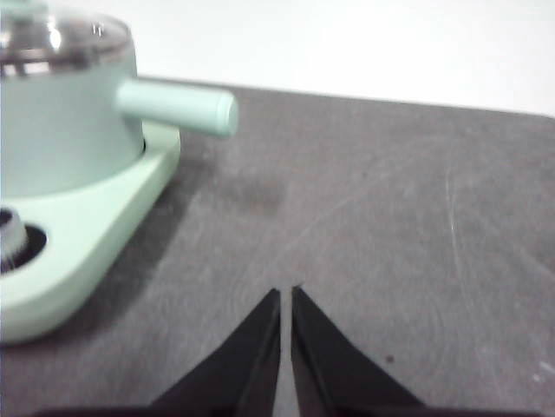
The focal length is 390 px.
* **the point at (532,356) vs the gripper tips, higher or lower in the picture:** lower
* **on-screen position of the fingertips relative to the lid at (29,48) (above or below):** below
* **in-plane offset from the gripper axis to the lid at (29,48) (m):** left by 0.15 / up by 0.08
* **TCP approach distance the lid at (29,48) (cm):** 15
